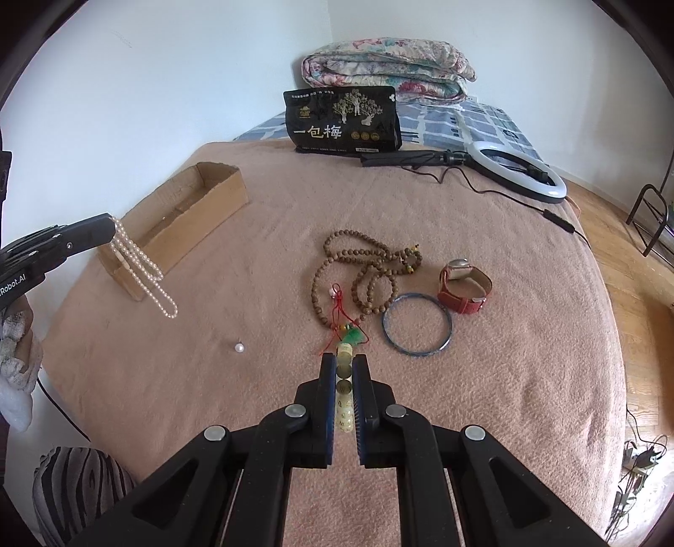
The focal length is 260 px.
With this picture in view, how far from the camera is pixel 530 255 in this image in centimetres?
28.6

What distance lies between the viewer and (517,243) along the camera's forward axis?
303 millimetres

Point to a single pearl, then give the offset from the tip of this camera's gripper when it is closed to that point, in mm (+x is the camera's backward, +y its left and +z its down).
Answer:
[239, 347], offset (-112, 100, 19)

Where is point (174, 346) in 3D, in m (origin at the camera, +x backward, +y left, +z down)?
(-0.252, 0.190, 0.062)

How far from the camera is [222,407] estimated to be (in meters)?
0.21

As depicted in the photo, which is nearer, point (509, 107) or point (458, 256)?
point (458, 256)

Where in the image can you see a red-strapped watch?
(464,290)

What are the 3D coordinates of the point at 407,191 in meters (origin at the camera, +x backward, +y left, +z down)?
(-0.391, -0.112, -0.165)

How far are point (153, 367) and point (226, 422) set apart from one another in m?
0.12

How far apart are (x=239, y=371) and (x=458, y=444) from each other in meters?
0.21

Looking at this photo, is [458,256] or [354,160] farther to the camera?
[354,160]

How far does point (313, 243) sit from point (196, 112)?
0.66 m

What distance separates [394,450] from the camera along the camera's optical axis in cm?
6.6

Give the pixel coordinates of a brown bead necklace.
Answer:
[358, 269]

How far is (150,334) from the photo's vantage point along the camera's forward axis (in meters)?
0.26

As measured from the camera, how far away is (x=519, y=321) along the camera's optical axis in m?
0.23

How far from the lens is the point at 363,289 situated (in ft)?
0.90

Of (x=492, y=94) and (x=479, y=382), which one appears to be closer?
(x=479, y=382)

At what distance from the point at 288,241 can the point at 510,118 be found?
1303 mm

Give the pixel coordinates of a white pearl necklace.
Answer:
(143,269)

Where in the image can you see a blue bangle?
(417, 351)

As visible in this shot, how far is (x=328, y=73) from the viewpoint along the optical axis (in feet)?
2.77
